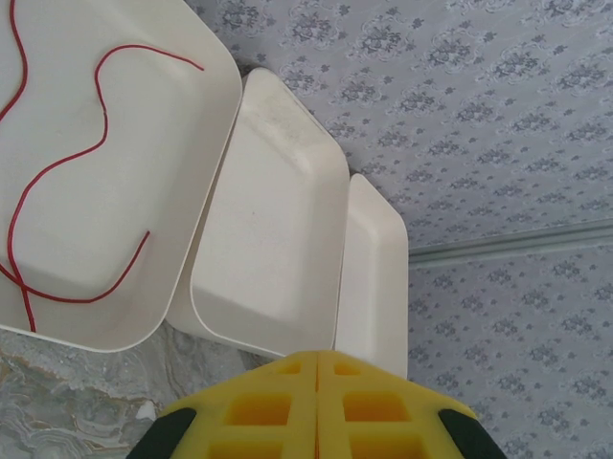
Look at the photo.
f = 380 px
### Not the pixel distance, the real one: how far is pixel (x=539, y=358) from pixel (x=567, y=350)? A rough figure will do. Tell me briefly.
I'd say 5 centimeters.

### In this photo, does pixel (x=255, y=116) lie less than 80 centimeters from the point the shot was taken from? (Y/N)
Y

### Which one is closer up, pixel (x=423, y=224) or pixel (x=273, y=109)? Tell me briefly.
Going with pixel (x=273, y=109).

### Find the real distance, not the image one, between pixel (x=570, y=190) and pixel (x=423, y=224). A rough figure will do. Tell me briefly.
Close to 29 centimeters.

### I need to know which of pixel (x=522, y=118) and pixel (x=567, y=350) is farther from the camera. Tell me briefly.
Pixel (x=567, y=350) is further.

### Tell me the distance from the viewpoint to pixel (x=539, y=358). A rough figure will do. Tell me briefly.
75 centimeters from the camera.

